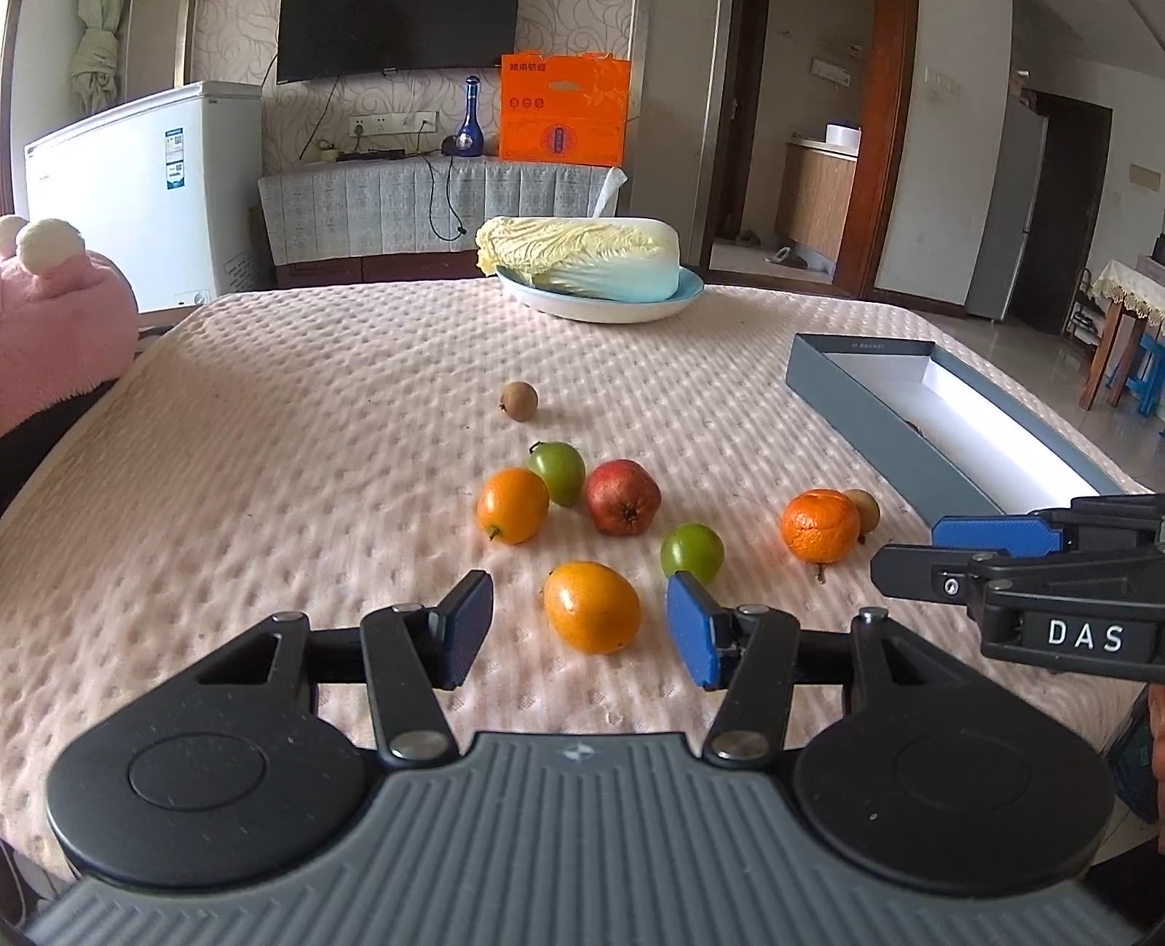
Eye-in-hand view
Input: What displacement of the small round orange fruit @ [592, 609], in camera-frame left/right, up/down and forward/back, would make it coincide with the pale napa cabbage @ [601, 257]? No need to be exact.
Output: 1 cm to the right, 23 cm up, 29 cm forward.
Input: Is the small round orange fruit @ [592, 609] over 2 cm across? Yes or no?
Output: Yes.
